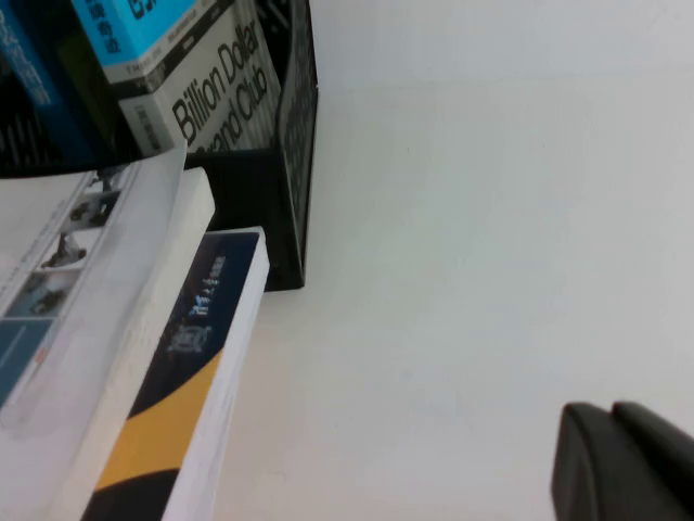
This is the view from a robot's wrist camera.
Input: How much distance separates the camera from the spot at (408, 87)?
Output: Looks like 570 millimetres.
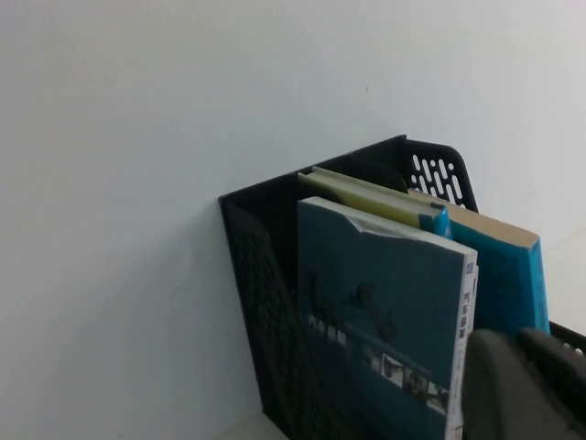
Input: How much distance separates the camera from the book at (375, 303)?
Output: Looks like 464 millimetres.
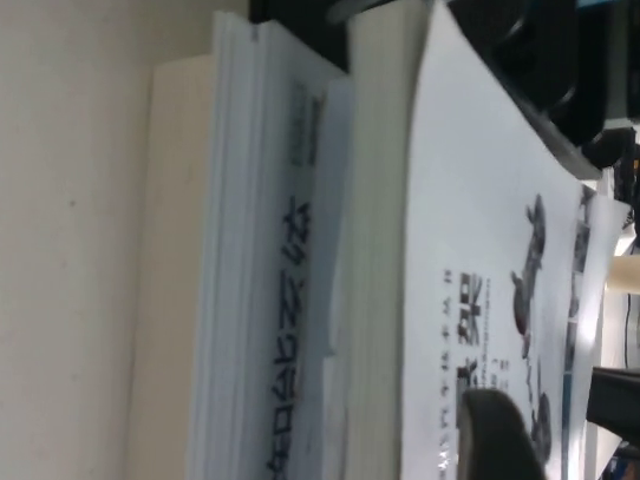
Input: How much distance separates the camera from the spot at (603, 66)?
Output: Looks like 349 millimetres.
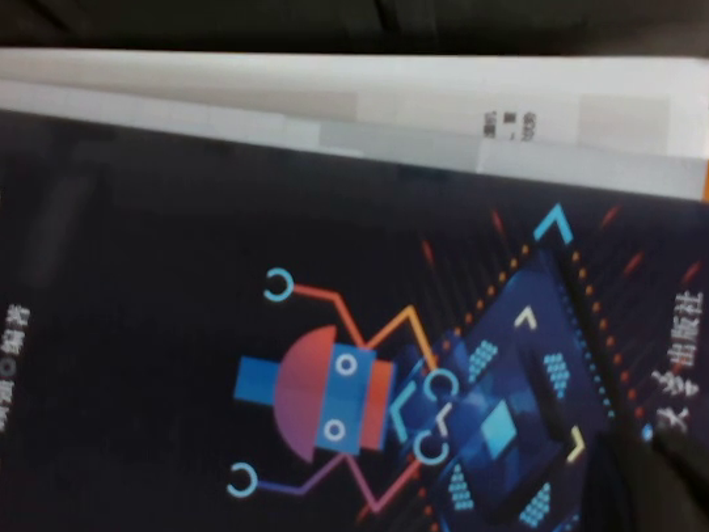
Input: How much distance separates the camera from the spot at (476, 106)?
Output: Looks like 186 millimetres.
